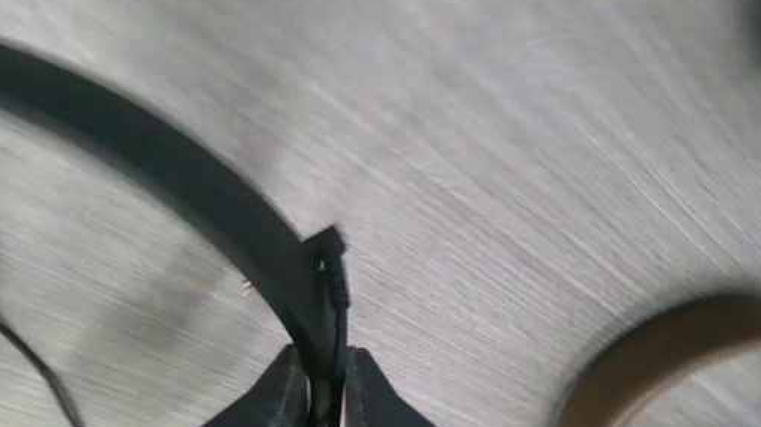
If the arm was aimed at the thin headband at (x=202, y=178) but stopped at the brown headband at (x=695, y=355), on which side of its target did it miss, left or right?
right

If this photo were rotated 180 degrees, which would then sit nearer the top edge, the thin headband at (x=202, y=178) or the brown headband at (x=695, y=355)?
the brown headband

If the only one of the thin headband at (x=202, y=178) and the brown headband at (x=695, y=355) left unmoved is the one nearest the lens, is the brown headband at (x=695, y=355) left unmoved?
no

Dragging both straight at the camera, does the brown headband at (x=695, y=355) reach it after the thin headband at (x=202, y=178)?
yes

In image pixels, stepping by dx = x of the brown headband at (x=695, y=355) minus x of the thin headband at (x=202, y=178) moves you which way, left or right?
right

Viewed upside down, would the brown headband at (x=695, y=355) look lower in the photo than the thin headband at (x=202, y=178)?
no

